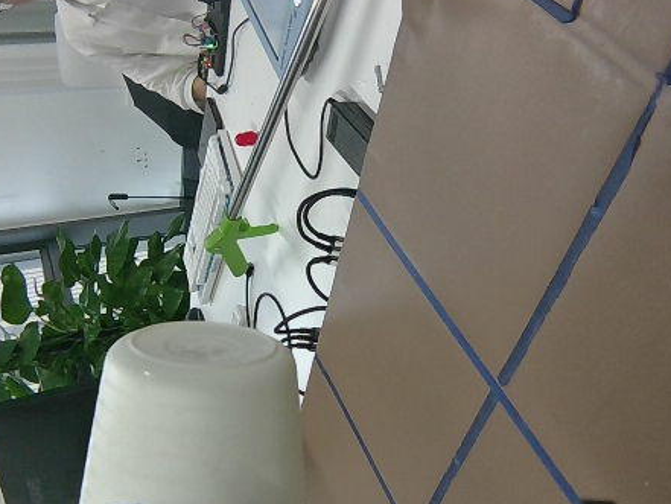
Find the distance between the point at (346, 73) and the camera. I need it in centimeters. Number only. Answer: 81.7
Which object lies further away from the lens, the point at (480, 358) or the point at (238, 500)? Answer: point at (480, 358)
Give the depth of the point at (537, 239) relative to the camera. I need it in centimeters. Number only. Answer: 45.9
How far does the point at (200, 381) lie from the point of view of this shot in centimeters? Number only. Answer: 18.8
